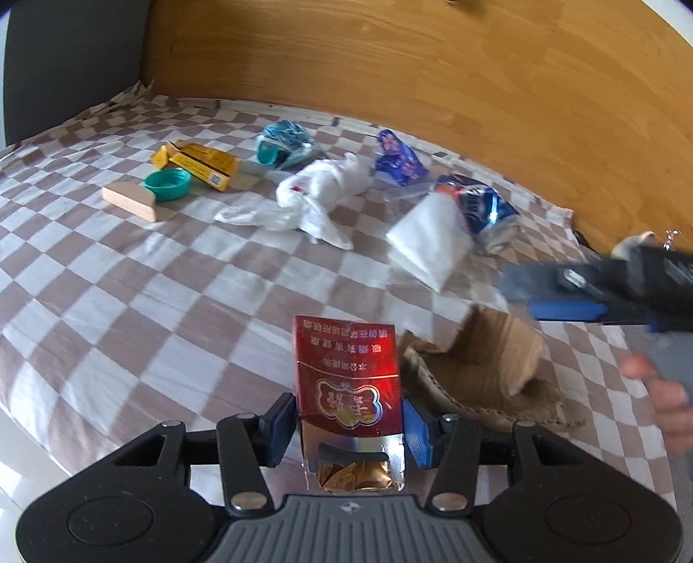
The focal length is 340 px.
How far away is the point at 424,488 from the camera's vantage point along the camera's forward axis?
0.140 m

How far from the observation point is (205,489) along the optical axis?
119mm

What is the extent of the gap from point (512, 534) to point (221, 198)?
13.37 inches

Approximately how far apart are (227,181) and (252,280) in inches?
5.67

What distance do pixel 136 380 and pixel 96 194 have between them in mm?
251

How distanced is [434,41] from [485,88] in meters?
0.117

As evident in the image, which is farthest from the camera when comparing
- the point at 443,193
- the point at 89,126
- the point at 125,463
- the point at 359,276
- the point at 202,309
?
the point at 89,126

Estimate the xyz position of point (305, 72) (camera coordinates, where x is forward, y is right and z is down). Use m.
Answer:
(0.533, -0.074, -0.385)

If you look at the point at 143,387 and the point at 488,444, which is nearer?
the point at 488,444

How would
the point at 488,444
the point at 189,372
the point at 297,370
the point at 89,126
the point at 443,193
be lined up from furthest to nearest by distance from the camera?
the point at 89,126, the point at 443,193, the point at 189,372, the point at 297,370, the point at 488,444

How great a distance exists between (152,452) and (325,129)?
572mm

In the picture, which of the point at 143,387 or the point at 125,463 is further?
the point at 143,387

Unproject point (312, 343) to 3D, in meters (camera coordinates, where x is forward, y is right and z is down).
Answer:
(0.149, -0.015, 0.028)

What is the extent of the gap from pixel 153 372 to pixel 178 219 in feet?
0.535

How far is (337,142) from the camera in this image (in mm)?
525

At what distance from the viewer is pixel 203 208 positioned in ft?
0.970

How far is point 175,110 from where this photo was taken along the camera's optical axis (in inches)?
21.70

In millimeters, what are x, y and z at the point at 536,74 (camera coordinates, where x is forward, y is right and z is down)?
(430, 315, -363)

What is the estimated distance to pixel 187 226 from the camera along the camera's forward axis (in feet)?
0.882

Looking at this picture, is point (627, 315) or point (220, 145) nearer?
point (627, 315)

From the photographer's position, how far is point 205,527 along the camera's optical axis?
0.149ft

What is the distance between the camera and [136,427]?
13.1 cm

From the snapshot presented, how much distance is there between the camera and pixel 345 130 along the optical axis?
1.830ft
